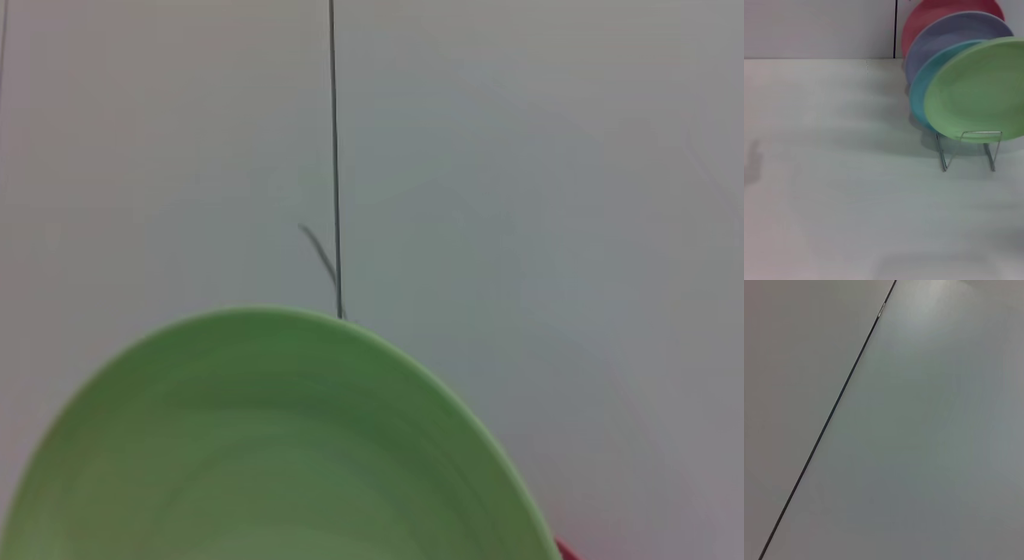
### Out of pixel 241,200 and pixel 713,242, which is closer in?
pixel 713,242

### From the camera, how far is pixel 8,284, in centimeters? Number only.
66.2

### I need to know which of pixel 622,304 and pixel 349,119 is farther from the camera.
pixel 349,119

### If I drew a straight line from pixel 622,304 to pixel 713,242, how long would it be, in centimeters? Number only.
6.4

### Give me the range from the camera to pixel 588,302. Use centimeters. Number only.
46.5

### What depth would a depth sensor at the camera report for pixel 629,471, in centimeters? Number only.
43.5

